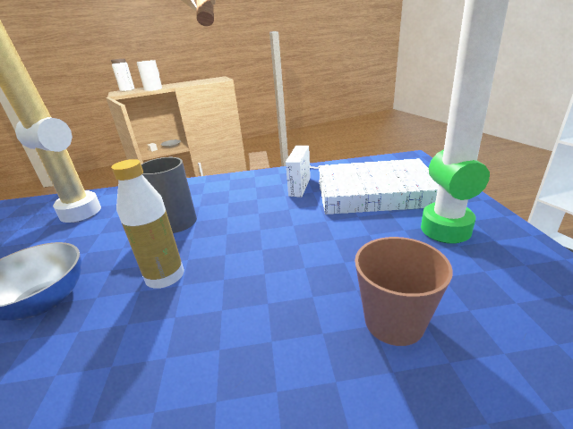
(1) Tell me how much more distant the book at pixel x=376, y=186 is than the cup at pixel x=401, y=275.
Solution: Estimated 199mm.
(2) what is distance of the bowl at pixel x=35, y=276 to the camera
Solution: It's roughly 444mm from the lens.
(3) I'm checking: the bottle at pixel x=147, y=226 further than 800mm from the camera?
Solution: nope
